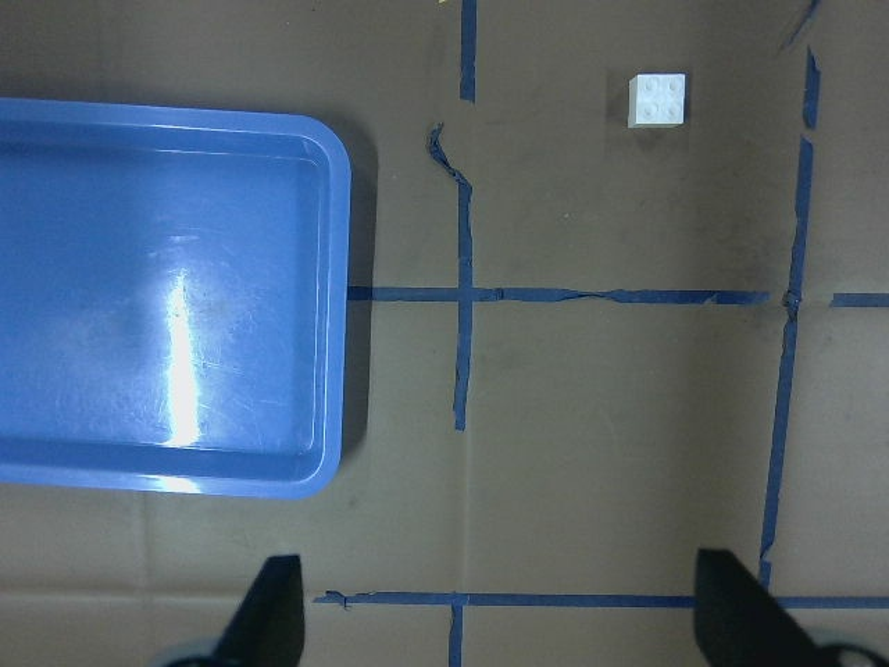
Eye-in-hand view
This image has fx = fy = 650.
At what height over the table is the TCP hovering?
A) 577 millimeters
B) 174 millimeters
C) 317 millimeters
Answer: C)
